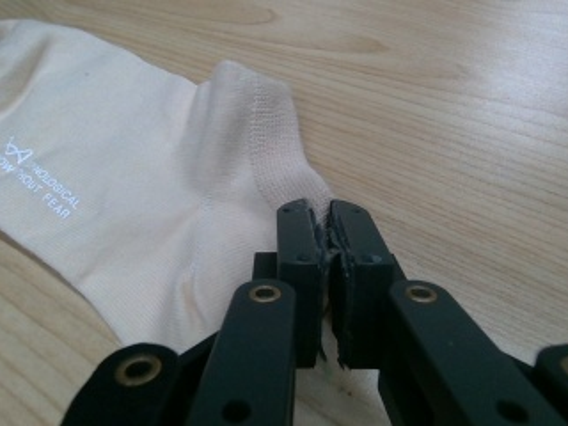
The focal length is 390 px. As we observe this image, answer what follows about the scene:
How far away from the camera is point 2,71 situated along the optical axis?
0.489 feet

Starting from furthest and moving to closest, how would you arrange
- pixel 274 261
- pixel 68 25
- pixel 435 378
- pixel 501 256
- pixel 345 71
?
pixel 68 25 → pixel 345 71 → pixel 501 256 → pixel 274 261 → pixel 435 378

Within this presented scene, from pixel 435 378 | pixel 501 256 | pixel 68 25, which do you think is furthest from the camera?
pixel 68 25

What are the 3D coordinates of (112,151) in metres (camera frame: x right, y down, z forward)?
(-0.053, -0.019, 0.119)

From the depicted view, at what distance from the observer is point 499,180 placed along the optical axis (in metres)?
0.123

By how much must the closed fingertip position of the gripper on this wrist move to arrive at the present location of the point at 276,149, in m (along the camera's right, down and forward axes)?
(-0.012, -0.024, -0.005)

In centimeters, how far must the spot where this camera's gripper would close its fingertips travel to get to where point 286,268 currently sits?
3.9

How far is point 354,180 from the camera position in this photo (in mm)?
126

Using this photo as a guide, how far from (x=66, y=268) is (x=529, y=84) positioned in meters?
0.172

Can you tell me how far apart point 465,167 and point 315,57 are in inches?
2.89

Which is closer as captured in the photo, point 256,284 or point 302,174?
point 256,284

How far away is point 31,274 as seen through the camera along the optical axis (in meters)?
0.117

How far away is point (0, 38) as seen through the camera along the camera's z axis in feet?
0.558

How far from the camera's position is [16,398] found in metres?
0.100

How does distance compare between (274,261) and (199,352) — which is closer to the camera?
(199,352)

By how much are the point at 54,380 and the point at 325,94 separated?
0.409 ft

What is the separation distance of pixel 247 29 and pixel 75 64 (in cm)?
7.2

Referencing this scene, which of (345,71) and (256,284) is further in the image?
(345,71)

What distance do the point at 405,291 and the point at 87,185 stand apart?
0.298ft

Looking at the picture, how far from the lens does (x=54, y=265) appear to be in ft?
0.385

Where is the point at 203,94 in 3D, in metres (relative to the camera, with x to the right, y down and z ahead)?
(-0.026, -0.038, 0.126)

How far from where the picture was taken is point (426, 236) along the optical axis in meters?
0.115

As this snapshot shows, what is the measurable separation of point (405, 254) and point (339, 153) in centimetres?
4.1

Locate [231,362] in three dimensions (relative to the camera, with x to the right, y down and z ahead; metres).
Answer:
(-0.007, 0.021, 0.055)

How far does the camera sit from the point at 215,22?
170mm

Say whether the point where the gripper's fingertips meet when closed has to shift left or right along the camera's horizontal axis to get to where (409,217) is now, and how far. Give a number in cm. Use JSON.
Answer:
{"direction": "right", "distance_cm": 2.8}

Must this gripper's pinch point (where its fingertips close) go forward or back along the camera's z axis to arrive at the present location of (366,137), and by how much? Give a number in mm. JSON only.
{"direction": "forward", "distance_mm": 22}
